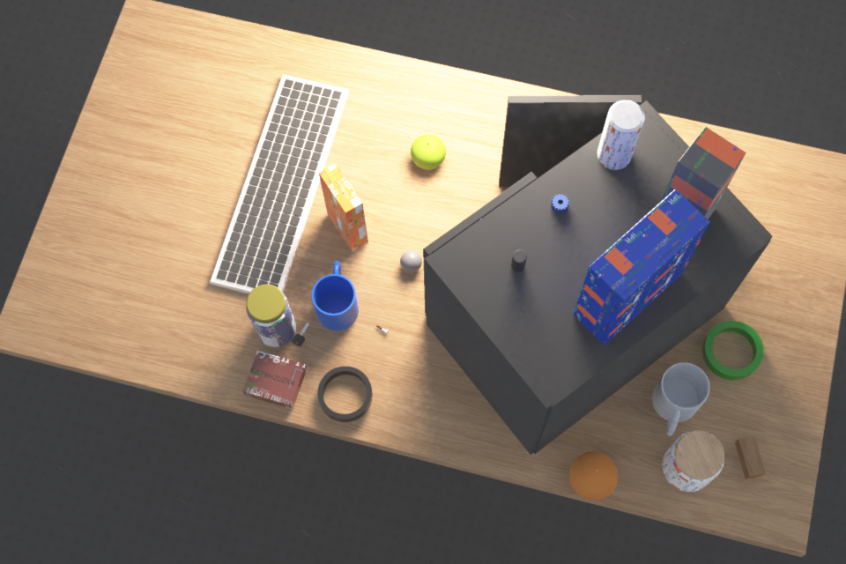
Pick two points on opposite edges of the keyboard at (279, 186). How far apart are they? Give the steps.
Physical span ≈ 12.9 cm
Edges: (247, 176), (313, 198)
Span in the image = √((313 − 247)² + (198 − 176)²) = 70 px
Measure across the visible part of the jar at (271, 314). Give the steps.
Physical span ≈ 6.9 cm
Edges: (252, 324), (289, 306)
Span in the image = √((289 − 252)² + (324 − 306)²) = 41 px
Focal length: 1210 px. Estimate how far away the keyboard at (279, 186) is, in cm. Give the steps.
Distance = focal length × physical span ÷ span in the image = 1210 × 12.9 ÷ 70 = 223.0 cm
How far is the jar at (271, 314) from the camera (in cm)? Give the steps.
Distance = focal length × physical span ÷ span in the image = 1210 × 6.9 ÷ 41 = 203.6 cm
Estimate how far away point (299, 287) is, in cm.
215.5
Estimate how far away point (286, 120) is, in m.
2.250
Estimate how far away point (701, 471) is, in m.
1.925
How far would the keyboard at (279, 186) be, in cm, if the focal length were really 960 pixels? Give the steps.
Distance = focal length × physical span ÷ span in the image = 960 × 12.9 ÷ 70 = 176.9 cm
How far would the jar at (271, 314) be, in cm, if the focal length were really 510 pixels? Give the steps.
Distance = focal length × physical span ÷ span in the image = 510 × 6.9 ÷ 41 = 85.8 cm
